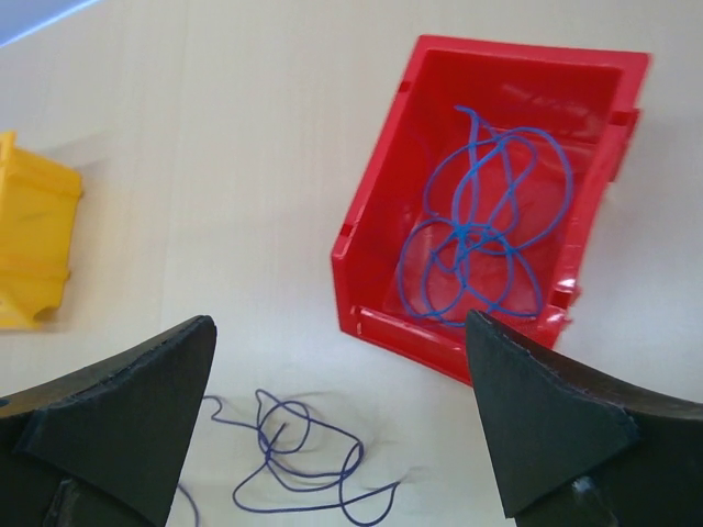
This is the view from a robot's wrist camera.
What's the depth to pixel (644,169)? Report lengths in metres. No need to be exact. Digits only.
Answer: 0.26
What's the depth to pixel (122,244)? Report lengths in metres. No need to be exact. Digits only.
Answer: 0.42
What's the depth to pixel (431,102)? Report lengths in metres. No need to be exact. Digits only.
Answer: 0.26
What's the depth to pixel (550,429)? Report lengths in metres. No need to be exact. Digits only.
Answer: 0.08
